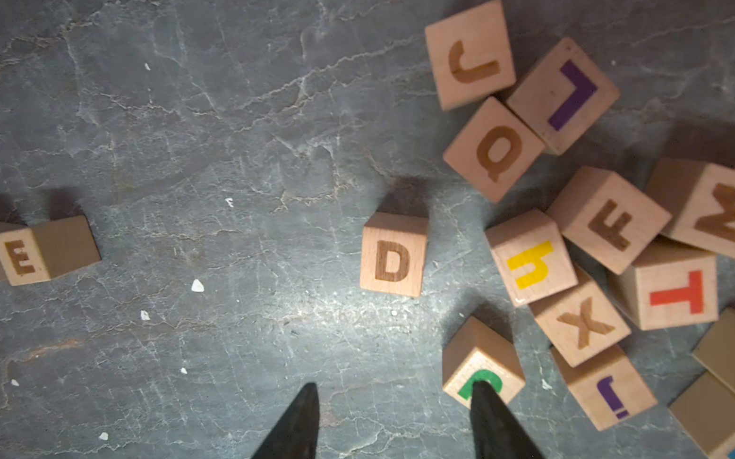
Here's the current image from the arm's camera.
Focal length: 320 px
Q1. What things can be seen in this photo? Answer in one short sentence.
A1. Wooden letter blocks on a grey, stone-like surface, with the dark tips of a gripper at the bottom edge.

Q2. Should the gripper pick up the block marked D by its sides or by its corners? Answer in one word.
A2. Sides

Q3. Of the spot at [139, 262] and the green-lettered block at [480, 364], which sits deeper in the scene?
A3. spot at [139, 262]

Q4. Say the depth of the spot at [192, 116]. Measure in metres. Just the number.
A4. 0.184

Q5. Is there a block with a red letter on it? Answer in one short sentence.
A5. Yes, one of the blocks on the right has a red letter.

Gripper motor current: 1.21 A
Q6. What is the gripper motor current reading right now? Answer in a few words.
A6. 1.21 A

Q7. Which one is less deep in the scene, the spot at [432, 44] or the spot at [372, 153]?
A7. spot at [432, 44]

